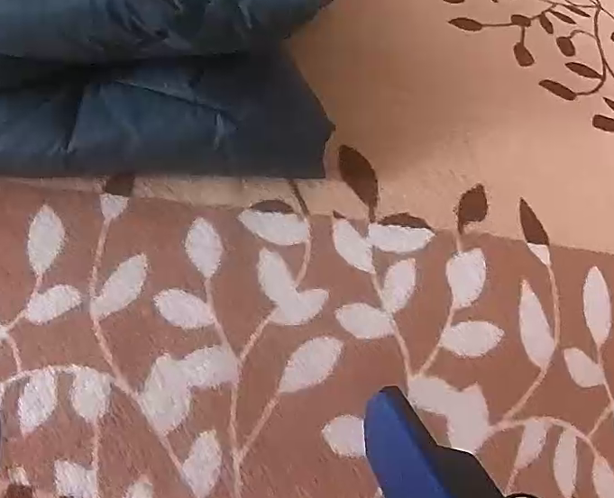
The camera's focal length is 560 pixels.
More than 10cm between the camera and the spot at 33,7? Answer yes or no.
Yes.
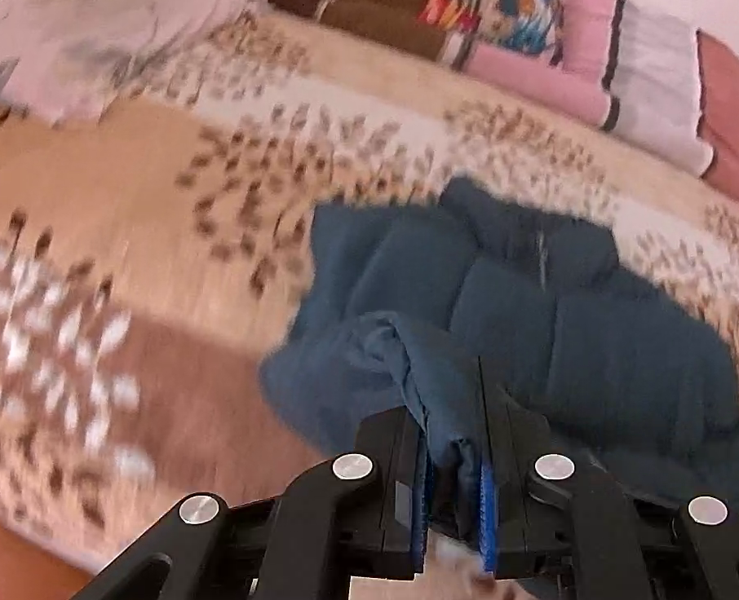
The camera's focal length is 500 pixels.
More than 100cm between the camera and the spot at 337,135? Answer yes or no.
No.
